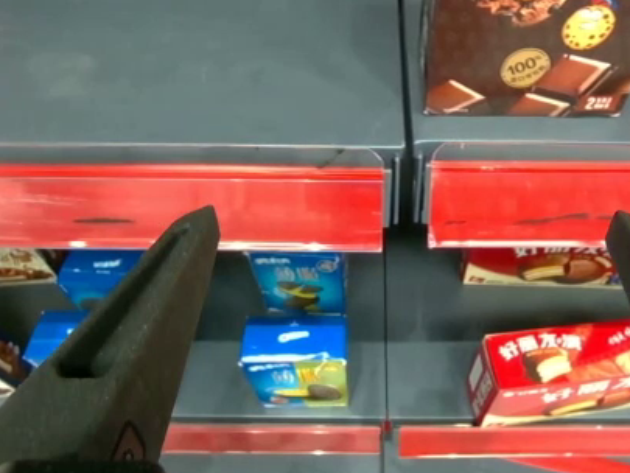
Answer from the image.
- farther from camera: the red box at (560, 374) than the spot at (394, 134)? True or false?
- True.
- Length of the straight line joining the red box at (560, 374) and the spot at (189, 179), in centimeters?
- 39.5 cm.
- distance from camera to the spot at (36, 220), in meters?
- 0.248 m.
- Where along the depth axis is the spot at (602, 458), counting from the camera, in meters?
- 0.557 m.
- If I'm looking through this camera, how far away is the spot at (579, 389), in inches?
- 18.2 in.
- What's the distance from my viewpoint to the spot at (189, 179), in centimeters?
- 22.9 cm.
